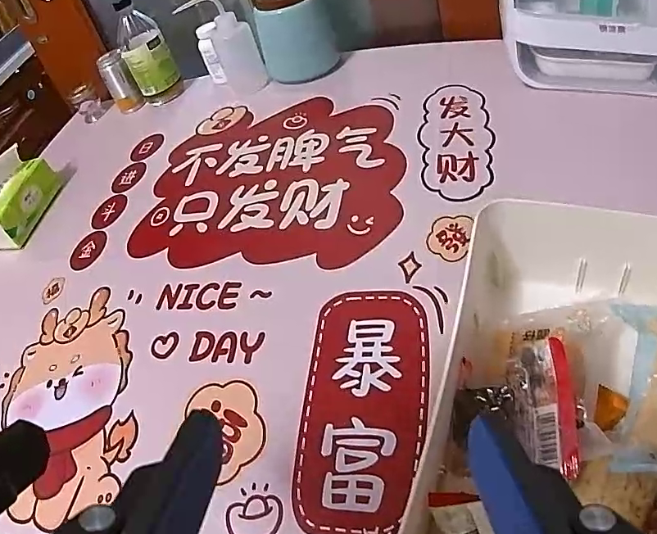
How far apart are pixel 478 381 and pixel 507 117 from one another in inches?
14.45

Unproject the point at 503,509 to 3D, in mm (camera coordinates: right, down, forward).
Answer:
(37, 52, 93)

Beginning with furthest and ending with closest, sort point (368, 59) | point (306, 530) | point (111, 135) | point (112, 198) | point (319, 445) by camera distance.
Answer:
point (111, 135), point (368, 59), point (112, 198), point (319, 445), point (306, 530)

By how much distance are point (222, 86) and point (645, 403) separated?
74.7 centimetres

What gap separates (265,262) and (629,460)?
1.204 ft

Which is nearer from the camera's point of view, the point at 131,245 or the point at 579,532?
the point at 579,532

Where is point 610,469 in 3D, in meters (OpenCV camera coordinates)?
(0.156, 0.111, 0.229)

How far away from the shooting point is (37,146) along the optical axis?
160.0 centimetres

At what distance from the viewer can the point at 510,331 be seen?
32.7cm

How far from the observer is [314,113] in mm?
648

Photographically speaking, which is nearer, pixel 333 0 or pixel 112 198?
pixel 112 198

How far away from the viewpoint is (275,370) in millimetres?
409

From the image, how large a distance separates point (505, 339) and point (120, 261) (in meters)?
0.436

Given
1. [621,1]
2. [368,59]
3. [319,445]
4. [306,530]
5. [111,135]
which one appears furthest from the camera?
[111,135]

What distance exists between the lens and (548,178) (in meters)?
0.473

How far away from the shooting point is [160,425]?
15.76 inches

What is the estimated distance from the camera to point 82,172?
0.726 m

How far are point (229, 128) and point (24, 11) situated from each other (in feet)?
1.908

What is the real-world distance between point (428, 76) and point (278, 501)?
22.02 inches

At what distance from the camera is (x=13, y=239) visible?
62.1 centimetres

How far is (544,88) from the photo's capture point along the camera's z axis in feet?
1.860

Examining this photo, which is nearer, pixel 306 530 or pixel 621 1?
pixel 306 530

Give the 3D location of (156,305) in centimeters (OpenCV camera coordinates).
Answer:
(-17.6, 3.8, 49.3)
